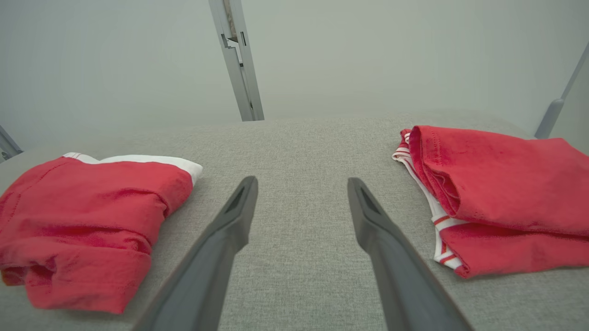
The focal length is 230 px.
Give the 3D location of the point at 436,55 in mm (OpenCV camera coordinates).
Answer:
(394, -305, 622)

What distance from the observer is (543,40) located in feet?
1.900

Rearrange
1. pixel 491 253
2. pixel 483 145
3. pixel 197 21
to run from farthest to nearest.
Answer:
pixel 197 21 > pixel 483 145 > pixel 491 253

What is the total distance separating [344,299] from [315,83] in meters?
0.624

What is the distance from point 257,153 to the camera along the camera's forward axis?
1.061ft

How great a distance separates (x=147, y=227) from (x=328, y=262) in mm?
153

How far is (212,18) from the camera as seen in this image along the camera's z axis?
0.599 meters

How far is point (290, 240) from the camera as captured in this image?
204 millimetres

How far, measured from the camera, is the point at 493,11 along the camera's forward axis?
1.823 feet

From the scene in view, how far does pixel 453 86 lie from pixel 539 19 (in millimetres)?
253

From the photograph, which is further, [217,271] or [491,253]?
[491,253]

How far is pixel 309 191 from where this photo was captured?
0.250 meters

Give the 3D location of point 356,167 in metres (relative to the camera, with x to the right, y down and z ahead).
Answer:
(0.074, 0.003, 0.275)

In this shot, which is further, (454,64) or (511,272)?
(454,64)

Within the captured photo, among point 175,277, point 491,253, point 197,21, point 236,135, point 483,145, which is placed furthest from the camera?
point 197,21

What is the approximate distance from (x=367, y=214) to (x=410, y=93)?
720 millimetres

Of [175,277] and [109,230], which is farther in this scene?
[109,230]

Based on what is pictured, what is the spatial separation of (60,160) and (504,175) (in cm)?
44.8

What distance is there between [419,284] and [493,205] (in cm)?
16.2

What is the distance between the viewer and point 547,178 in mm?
184

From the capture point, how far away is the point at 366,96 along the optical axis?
698 mm

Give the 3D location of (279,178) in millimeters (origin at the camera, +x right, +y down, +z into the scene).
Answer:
(-19, 17, 272)

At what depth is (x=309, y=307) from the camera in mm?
162
